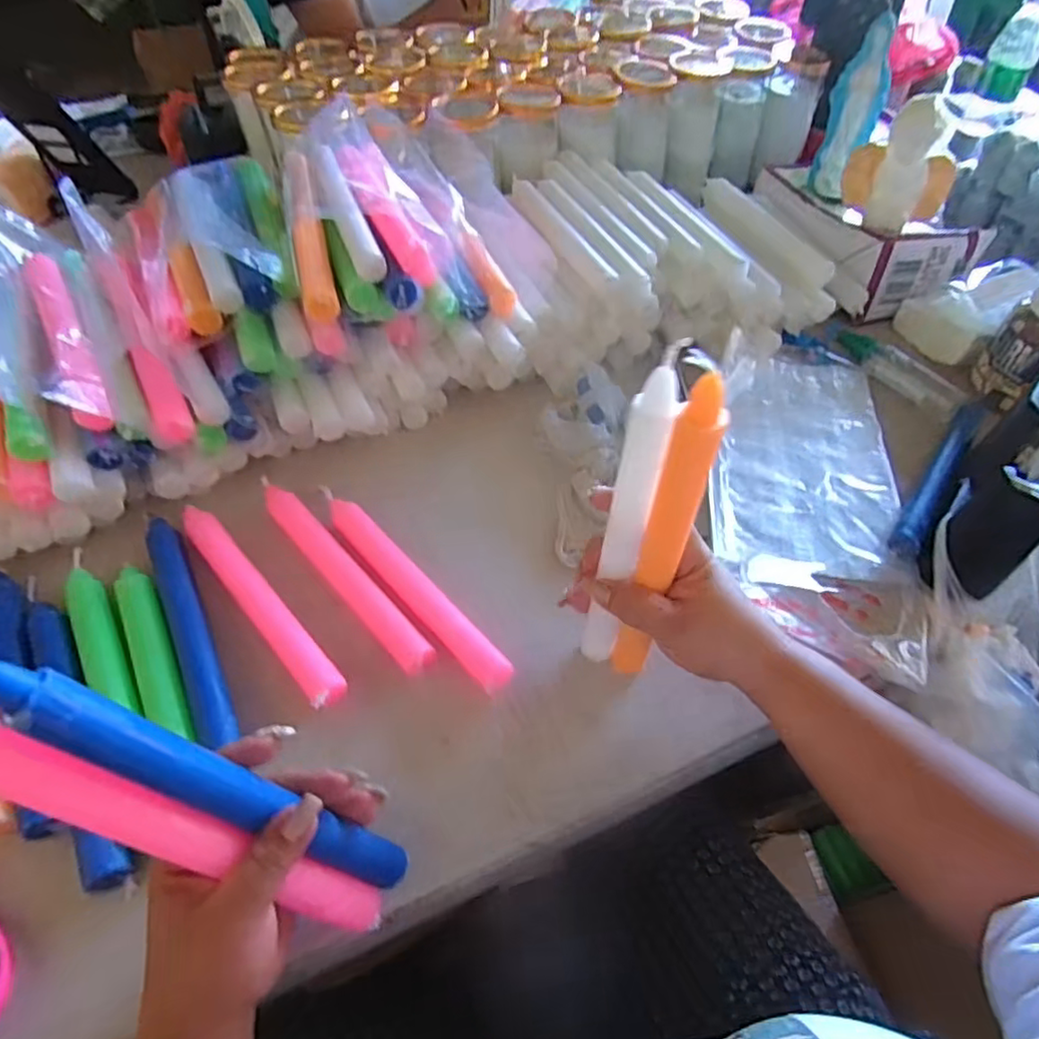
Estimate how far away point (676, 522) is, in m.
0.33
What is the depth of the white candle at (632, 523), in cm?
35.0
